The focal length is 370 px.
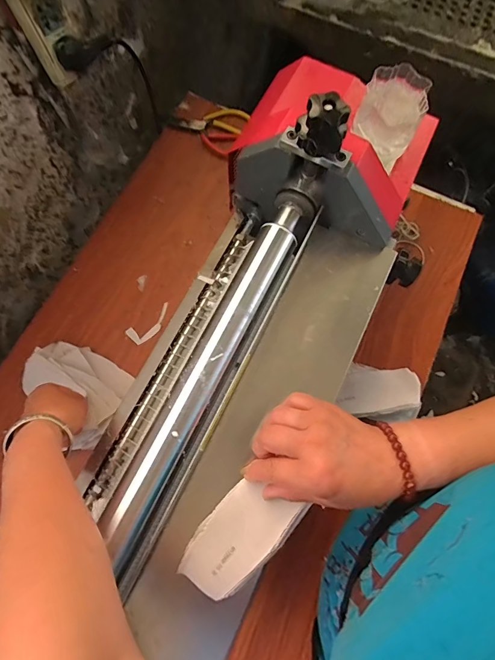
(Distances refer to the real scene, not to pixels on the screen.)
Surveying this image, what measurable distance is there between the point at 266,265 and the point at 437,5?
0.73 metres

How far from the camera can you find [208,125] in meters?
0.69

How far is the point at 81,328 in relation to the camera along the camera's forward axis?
1.915 ft

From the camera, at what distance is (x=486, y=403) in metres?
0.33

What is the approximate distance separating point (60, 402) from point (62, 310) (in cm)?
25.7

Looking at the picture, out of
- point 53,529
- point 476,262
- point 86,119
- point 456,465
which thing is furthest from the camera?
point 476,262

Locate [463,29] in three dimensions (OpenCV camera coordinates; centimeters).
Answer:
(40.1, -55.7, 67.6)

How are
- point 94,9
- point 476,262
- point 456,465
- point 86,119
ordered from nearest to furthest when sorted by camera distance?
point 456,465, point 94,9, point 86,119, point 476,262

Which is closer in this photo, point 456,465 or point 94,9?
point 456,465

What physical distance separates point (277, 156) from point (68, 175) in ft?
1.56

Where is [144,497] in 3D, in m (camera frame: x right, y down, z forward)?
(-0.090, 0.147, 0.321)

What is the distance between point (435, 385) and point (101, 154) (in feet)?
3.96

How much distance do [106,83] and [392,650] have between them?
85.0 centimetres

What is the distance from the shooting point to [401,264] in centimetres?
45.1

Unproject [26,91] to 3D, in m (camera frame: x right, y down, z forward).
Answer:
(-0.318, -0.343, 0.525)

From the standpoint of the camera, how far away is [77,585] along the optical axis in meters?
0.23

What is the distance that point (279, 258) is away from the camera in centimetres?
38.8

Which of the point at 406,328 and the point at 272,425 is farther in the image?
the point at 406,328

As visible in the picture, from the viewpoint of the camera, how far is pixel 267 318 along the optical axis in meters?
0.38

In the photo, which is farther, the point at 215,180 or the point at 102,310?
the point at 215,180

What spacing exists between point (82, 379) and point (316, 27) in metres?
0.77

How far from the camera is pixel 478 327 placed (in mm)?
1290

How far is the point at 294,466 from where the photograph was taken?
0.29 metres
